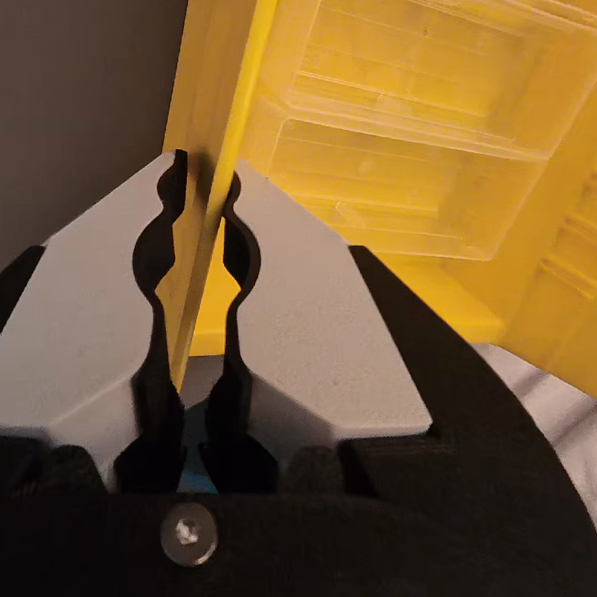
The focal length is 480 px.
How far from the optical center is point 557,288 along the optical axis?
10.42 inches

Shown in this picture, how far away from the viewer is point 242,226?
10.0cm

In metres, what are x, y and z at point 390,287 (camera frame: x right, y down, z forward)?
(0.016, -0.003, 0.092)

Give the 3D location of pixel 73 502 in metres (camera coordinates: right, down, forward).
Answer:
(-0.025, 0.022, 0.055)

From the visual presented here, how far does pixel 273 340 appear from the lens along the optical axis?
0.261ft

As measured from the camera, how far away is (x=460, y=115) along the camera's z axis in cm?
24.4

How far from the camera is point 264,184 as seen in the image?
11.3 centimetres

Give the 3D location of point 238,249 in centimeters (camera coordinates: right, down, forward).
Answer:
(-1.3, -1.1, 10.2)

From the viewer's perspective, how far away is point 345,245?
3.88 inches

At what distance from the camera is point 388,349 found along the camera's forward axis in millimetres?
82

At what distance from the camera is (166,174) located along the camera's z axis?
0.363ft

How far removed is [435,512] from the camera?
0.214 feet
